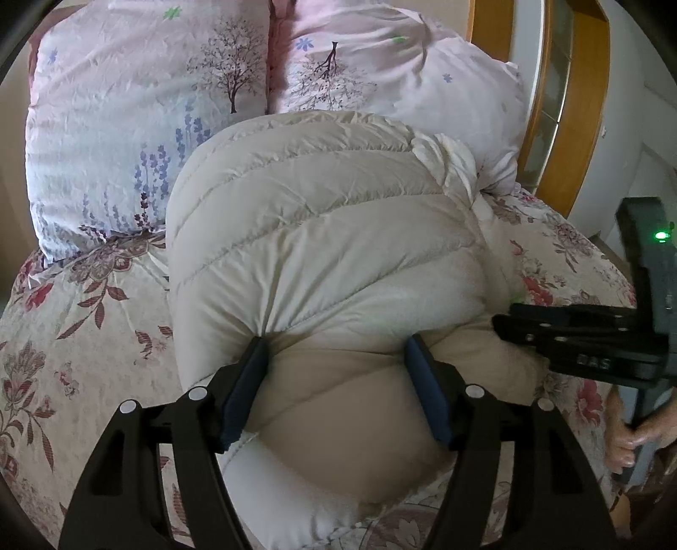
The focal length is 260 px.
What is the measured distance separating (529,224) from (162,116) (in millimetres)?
665

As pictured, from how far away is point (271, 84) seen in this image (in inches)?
10.24

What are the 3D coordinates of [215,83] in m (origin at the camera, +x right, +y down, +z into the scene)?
(-0.134, -0.211, 0.203)

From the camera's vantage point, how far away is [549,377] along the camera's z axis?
0.163 meters

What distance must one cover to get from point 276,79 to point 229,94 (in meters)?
0.073

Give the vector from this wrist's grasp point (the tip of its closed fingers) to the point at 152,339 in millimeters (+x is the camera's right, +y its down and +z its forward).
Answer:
(-150, 17, 37)

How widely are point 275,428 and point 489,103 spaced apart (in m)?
0.508

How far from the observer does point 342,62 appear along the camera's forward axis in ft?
0.829

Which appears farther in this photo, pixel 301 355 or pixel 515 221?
pixel 515 221

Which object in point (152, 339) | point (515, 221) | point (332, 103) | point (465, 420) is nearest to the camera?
point (465, 420)

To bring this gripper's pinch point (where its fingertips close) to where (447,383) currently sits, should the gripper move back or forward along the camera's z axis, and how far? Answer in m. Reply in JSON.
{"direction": "back", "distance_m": 0.053}

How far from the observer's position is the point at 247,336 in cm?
10.6

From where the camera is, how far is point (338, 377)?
97mm

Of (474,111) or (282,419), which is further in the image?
(474,111)

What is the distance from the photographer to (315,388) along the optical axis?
0.093 meters

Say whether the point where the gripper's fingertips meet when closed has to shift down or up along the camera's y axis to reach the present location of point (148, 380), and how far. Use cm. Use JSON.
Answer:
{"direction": "down", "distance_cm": 4.2}

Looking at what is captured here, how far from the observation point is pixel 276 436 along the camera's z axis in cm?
8.0

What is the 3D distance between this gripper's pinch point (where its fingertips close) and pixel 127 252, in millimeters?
273

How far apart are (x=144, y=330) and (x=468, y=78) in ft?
1.768

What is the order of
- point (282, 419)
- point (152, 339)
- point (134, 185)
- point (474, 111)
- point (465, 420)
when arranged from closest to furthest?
1. point (465, 420)
2. point (282, 419)
3. point (152, 339)
4. point (134, 185)
5. point (474, 111)

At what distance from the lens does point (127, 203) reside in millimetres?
221

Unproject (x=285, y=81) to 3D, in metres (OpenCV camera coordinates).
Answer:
(-0.066, -0.247, 0.257)

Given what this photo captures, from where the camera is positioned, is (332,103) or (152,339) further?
(332,103)

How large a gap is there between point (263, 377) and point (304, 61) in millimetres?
343

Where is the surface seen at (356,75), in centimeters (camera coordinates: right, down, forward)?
(2.5, -26.0, 26.5)

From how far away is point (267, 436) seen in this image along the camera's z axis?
0.080 metres

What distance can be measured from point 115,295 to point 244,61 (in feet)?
0.954
